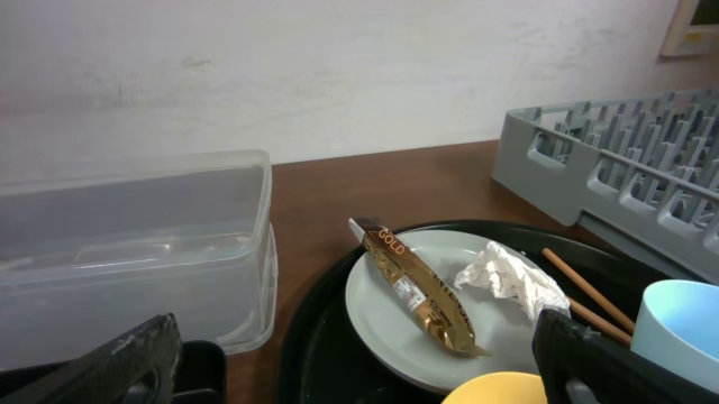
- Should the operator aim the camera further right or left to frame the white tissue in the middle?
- right
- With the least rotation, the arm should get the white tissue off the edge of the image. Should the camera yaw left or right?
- left
